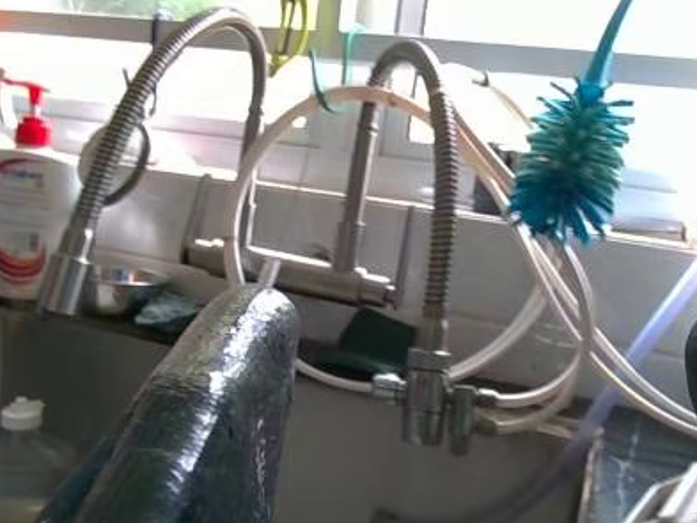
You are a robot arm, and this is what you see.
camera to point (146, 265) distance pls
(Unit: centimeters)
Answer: Along the camera's viewing axis, point (146, 265) is 66.3 centimeters out.
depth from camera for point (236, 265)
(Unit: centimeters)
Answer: The estimated depth of point (236, 265) from the camera is 55.8 centimeters.
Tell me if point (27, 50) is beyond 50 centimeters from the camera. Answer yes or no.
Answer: Yes
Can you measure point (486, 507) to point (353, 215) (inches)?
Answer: Measured point to point, point (486, 507) and point (353, 215) are 9.3 inches apart.
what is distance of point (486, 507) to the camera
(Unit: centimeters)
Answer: Seen from the camera, point (486, 507) lies at a depth of 48.8 centimeters.
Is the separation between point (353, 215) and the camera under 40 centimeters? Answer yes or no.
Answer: No
